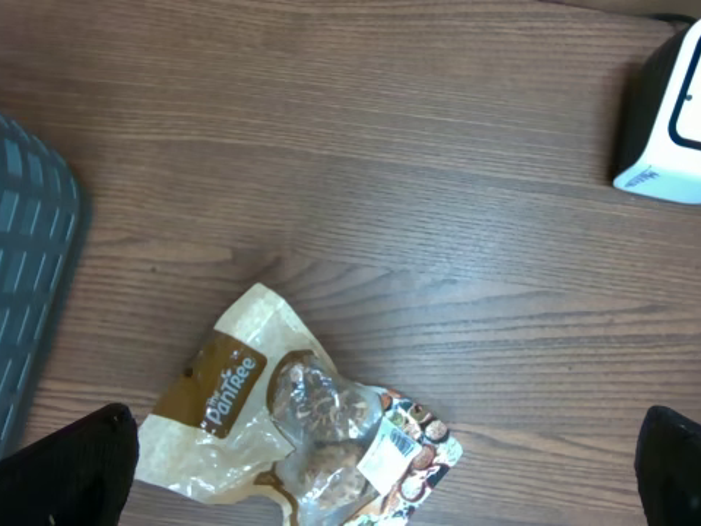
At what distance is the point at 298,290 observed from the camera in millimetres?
400

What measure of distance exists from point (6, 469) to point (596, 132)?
0.45 m

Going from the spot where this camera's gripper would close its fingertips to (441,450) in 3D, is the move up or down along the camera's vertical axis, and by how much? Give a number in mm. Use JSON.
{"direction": "down", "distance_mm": 115}

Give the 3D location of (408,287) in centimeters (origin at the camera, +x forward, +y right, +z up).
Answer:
(39.7, 4.9, -2.0)

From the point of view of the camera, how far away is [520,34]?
408mm

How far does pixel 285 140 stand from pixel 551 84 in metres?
0.24

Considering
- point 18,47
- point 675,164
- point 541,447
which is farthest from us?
point 18,47

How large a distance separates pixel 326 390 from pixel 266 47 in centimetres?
29.3

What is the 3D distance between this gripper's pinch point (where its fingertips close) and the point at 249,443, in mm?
289

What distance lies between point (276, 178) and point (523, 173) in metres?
0.21

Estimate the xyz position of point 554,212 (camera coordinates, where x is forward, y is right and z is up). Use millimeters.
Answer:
(398, 176, 43)

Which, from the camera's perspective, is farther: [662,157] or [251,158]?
[251,158]

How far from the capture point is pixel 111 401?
15.66 inches

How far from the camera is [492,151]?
1.321 ft

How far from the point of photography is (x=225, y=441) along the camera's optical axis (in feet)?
1.15

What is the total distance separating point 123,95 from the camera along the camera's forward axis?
16.30 inches

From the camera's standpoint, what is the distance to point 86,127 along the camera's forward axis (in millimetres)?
413

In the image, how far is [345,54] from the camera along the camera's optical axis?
1.349 feet

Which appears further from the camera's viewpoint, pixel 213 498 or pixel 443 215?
pixel 443 215

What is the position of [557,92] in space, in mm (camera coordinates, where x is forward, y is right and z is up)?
(404, 182, 150)

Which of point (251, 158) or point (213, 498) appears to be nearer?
point (213, 498)

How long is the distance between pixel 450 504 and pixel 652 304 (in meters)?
0.24

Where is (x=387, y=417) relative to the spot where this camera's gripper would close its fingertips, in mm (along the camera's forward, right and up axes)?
(273, 24, -86)

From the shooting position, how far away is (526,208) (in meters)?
0.40

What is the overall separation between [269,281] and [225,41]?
8.27 inches

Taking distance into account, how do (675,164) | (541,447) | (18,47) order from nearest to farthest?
(675,164)
(541,447)
(18,47)

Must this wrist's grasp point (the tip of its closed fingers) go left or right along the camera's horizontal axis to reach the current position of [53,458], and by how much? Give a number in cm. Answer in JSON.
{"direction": "left", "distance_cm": 5.0}
